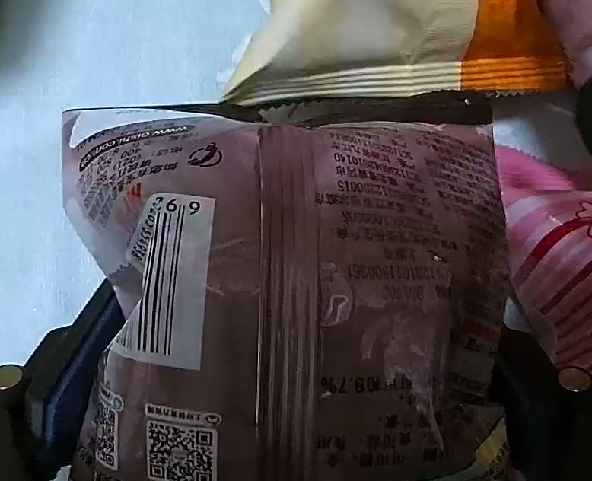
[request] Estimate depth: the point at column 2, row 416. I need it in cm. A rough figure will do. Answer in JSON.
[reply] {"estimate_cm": 7}
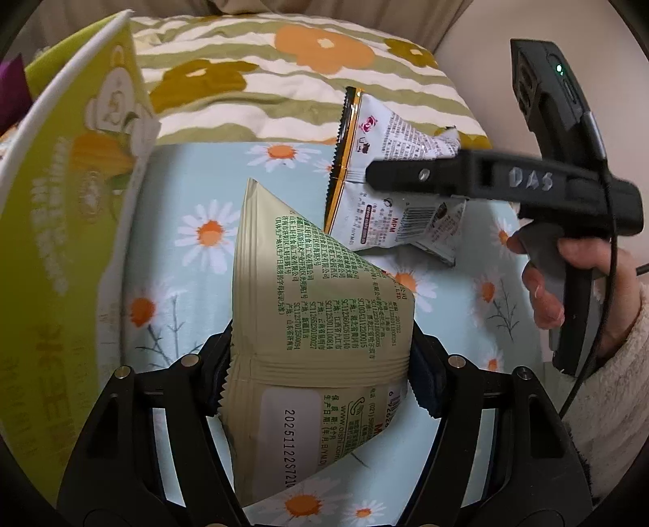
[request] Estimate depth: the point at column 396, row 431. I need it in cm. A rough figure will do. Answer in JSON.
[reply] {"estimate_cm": 15}
